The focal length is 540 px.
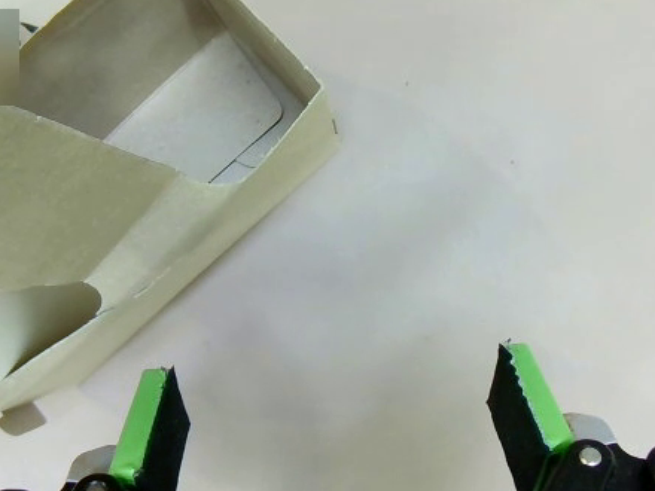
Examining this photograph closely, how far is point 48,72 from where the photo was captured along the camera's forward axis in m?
0.195

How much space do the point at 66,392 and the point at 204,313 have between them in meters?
0.089

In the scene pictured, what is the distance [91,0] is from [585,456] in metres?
0.211

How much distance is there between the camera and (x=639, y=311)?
0.738 ft

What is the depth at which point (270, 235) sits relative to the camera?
243 mm

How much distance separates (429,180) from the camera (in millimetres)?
237

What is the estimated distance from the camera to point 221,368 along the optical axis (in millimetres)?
242

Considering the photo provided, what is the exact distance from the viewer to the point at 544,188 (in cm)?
23.2

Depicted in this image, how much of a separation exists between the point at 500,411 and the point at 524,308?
0.117 m

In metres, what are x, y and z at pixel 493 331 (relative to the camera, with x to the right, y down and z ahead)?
(0.074, 0.038, 0.231)

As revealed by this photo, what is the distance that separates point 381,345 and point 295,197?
0.253 feet

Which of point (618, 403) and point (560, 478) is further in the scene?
point (618, 403)

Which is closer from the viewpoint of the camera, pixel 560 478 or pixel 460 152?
pixel 560 478

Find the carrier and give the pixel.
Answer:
(127,168)

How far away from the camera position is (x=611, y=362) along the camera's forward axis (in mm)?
225

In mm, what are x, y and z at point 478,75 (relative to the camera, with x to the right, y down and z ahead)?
(71, -79, 237)

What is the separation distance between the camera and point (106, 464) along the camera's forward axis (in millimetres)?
98
